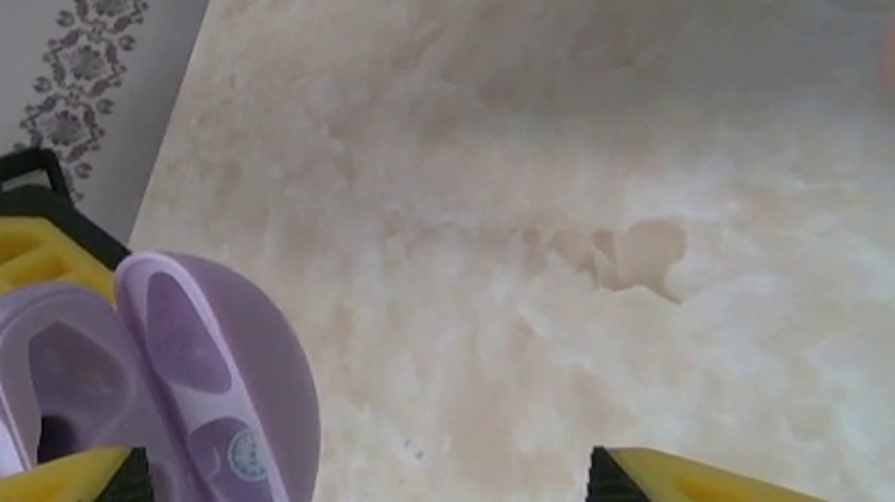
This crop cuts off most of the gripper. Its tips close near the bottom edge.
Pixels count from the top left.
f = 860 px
Q: Distance from the jaw tips to the round pale purple charging case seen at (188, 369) along the approach axis? No need to be exact.
A: 3 centimeters
Q: Identify whether the round pale purple charging case is left or right of the gripper in the image.
A: left
